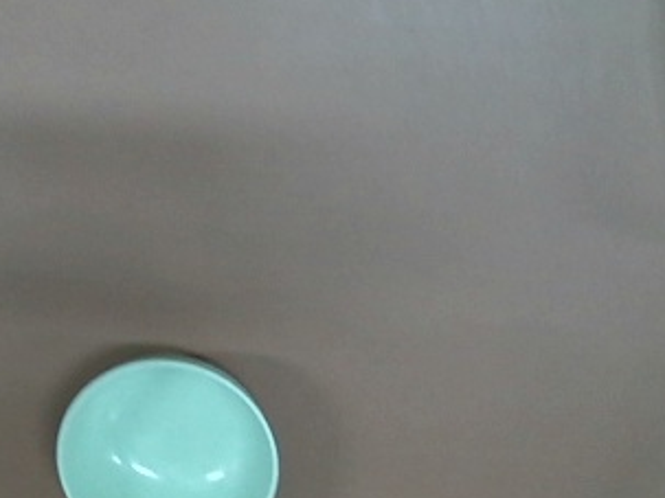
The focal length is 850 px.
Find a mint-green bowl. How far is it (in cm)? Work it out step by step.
Pixel: (170, 457)
Opposite edges: (58, 460), (277, 460)
Size in the image = 277 - 58 = 219 px
Actual size ≈ 13.8 cm
Depth = focal length · actual size / size in the image = 850 · 13.8 / 219 = 53.6 cm
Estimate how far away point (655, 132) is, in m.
0.49
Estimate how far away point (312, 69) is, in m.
0.50
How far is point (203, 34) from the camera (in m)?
0.50
